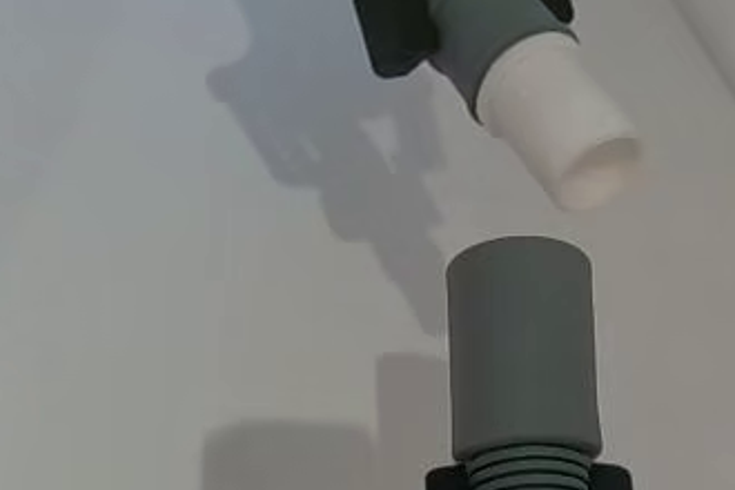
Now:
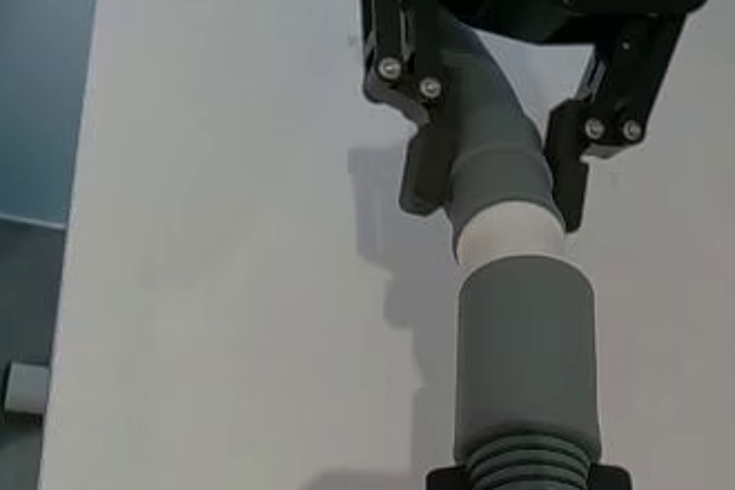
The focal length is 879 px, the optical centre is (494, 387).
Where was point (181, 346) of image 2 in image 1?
out of view
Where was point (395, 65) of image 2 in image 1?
moved
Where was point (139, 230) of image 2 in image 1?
out of view
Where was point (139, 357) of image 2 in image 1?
out of view
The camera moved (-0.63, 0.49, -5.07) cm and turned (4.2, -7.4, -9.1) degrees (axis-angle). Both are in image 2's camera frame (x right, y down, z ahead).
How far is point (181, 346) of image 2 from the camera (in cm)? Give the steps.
Match in image 1: out of view, so can't triangulate
Estimated depth ≈ 33.8 cm
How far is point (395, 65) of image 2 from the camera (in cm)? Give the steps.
Match in image 1: it moved, so can't triangulate
Estimated depth ≈ 19.7 cm
